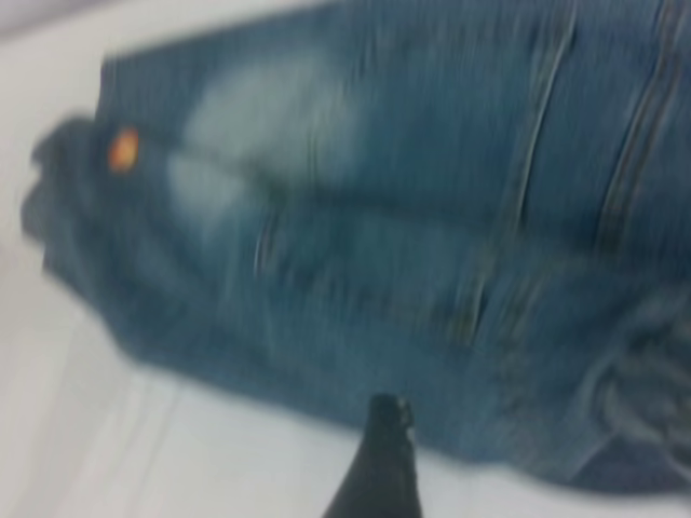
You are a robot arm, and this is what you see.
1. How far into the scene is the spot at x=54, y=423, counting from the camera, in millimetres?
474 millimetres
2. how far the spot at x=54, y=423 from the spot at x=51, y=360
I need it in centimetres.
5 centimetres
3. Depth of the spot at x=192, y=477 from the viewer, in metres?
0.38 metres
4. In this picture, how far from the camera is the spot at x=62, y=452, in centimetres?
46 centimetres
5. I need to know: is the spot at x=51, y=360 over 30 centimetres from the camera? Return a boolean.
True
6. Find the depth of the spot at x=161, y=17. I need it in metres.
0.48 metres
